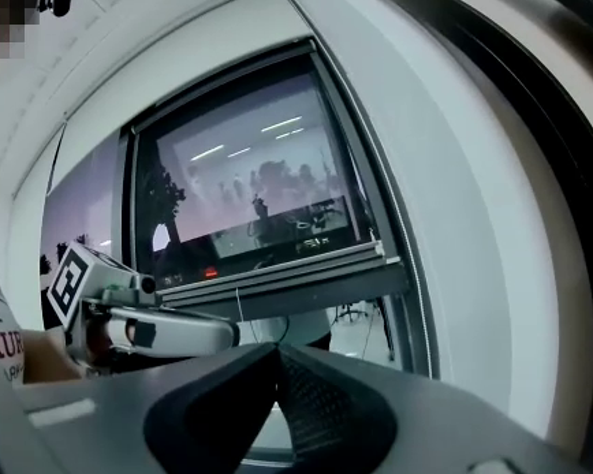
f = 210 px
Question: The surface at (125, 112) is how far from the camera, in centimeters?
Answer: Around 67.4cm.

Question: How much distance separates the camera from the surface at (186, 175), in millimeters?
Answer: Around 651mm.

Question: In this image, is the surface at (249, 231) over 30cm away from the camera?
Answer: Yes.

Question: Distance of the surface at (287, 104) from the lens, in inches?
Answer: Around 24.7in.

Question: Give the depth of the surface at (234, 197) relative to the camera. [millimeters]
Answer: Around 602mm.

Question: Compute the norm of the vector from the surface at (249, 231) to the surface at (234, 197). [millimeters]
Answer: Around 122mm.

